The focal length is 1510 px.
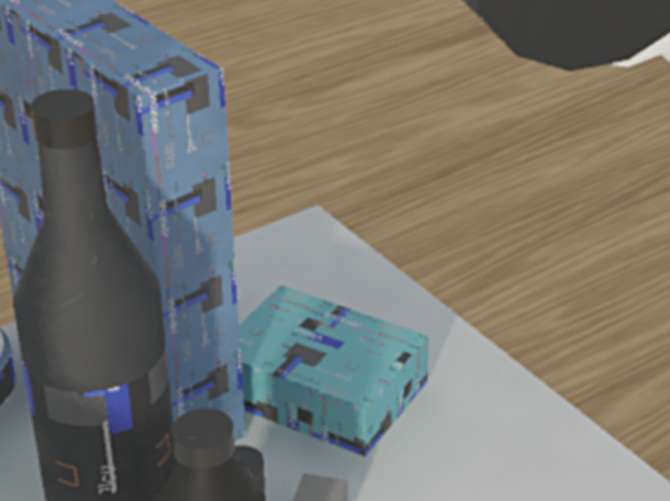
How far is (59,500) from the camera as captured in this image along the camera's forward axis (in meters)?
0.860

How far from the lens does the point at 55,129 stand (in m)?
0.740

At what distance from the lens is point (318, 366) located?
987 mm

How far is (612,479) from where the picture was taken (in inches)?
37.60

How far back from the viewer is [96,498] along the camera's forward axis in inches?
33.40

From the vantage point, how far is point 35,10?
898 millimetres

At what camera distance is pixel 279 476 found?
96.5 centimetres

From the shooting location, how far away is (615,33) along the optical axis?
0.509 metres

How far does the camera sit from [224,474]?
2.482 feet
